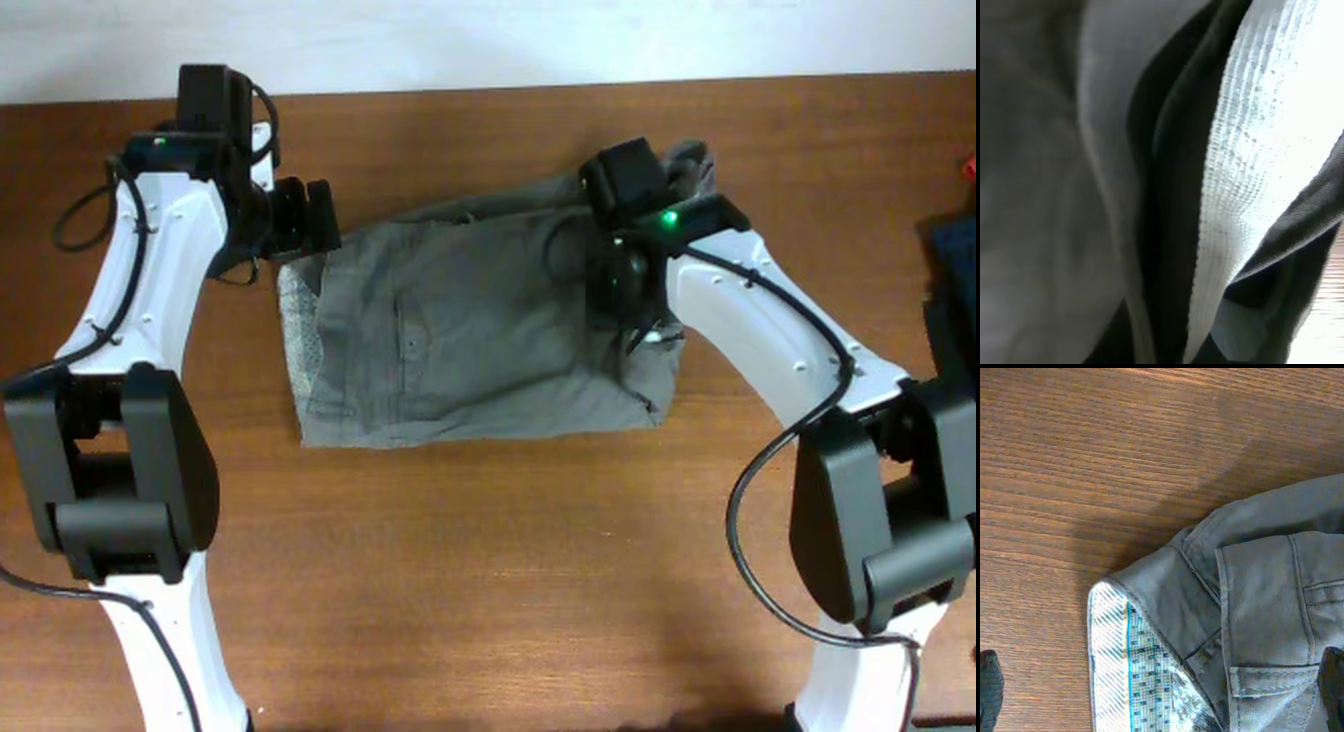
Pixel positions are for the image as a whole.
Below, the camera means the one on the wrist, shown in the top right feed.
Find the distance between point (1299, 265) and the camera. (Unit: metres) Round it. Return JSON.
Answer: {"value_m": 0.18}
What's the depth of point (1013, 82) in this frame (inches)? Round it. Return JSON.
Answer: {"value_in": 6}
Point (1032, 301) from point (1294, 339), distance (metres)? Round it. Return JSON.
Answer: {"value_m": 0.15}
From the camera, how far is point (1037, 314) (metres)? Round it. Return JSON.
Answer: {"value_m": 0.18}
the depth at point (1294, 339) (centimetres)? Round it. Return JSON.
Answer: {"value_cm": 18}
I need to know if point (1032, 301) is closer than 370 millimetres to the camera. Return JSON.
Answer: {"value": true}
